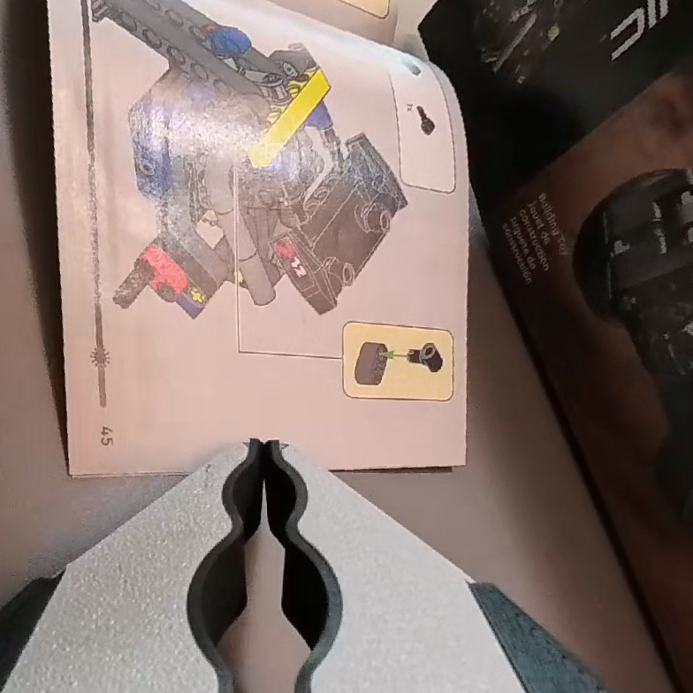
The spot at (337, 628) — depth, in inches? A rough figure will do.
The spot at (337, 628) sits about 3 in away.
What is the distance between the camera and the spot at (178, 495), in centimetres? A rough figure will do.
11 cm from the camera.
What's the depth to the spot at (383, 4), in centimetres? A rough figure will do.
That's 24 cm.
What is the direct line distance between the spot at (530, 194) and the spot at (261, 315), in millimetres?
Looks like 100 mm.
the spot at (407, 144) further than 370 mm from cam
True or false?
false
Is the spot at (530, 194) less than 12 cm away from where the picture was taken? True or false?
false
